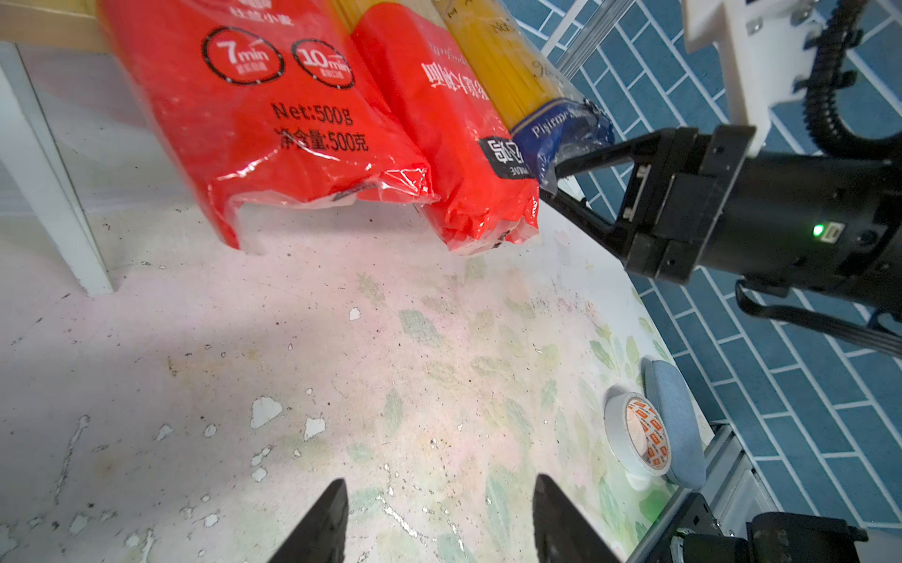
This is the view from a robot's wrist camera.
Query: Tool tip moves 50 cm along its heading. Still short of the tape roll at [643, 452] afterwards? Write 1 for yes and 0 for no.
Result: 0
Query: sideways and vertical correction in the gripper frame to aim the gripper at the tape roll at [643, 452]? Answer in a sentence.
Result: It's 25.8 cm to the right and 25.3 cm down in the gripper's frame.
